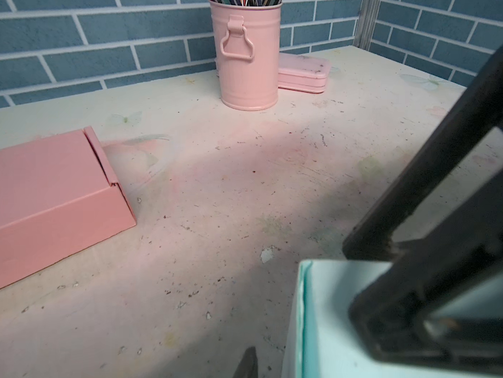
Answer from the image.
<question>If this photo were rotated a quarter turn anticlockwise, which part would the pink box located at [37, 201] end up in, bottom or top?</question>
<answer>Bottom.</answer>
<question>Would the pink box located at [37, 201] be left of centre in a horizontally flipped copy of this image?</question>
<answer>No.</answer>
